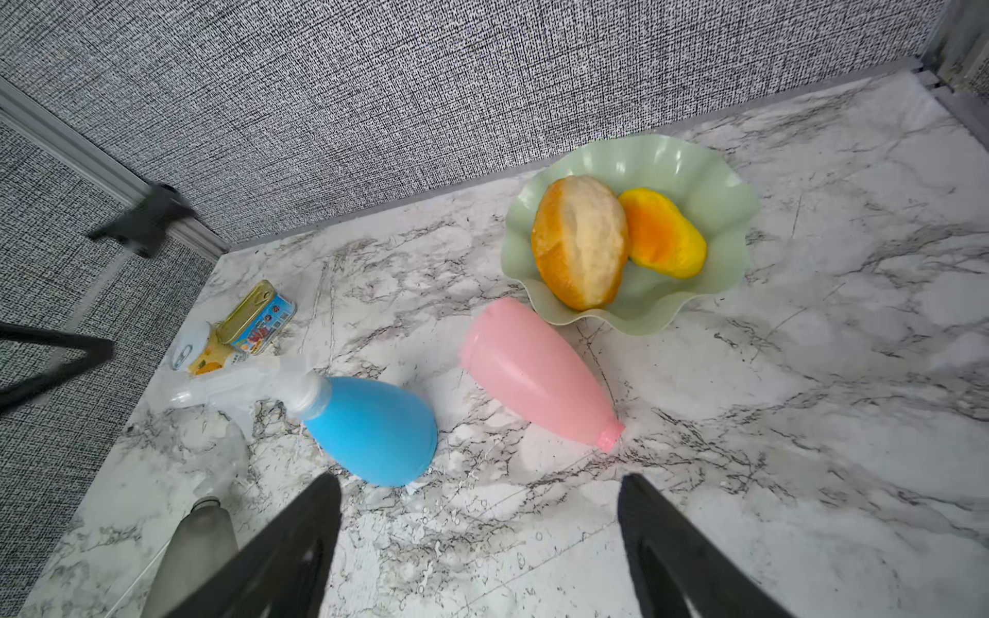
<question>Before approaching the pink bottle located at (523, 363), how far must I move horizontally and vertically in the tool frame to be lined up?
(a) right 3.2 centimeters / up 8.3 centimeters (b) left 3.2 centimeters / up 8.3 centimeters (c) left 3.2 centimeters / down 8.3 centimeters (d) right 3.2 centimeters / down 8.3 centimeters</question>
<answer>d</answer>
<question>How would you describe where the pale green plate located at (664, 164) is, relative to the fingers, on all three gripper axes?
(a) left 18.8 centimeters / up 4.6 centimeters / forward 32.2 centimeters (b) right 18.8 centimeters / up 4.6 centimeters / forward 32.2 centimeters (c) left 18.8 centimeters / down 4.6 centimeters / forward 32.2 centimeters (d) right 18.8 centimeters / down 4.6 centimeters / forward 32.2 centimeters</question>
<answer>b</answer>
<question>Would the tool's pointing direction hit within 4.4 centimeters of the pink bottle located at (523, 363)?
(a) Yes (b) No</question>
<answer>b</answer>
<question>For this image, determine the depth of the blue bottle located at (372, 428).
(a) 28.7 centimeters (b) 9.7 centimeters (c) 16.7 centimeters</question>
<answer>a</answer>
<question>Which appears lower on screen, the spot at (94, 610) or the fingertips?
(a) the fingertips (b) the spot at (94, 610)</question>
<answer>b</answer>
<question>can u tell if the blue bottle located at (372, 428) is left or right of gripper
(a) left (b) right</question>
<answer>a</answer>
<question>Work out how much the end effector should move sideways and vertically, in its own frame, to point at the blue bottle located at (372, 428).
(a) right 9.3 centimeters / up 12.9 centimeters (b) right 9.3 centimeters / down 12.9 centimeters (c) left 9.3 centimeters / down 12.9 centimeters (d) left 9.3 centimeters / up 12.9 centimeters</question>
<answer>c</answer>
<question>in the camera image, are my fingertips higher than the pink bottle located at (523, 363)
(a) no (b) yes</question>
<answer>a</answer>
